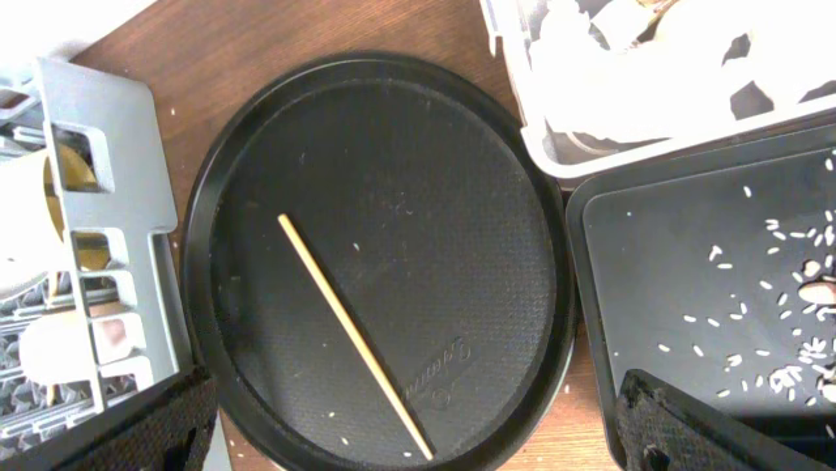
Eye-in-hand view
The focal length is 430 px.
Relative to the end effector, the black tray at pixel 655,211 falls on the right.
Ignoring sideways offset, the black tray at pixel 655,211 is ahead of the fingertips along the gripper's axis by 18.4 cm.
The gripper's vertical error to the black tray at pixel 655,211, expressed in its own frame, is 2.8 cm down.
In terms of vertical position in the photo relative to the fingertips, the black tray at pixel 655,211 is further up.
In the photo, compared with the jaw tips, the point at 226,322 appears higher.
